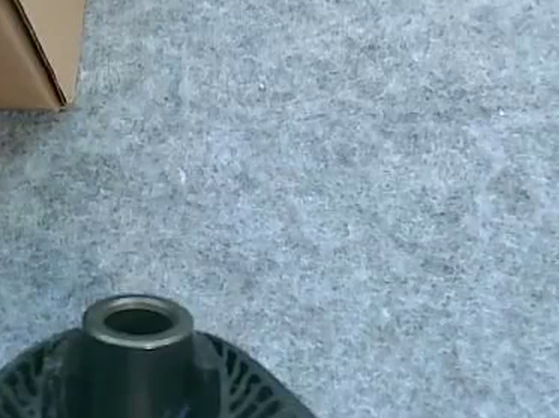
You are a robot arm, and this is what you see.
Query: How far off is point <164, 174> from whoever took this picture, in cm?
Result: It's about 17.7 centimeters away.
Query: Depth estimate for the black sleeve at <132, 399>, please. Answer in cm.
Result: About 10.8 centimeters.
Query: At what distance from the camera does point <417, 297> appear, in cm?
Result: It's 17.2 centimeters away.
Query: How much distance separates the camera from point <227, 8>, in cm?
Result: 19.4 centimeters from the camera.
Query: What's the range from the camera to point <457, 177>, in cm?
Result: I'd say 18.3 centimeters.
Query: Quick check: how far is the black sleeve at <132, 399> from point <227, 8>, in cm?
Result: 12.4 centimeters or so.
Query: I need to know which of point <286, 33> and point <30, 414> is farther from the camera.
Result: Point <286, 33> is farther.
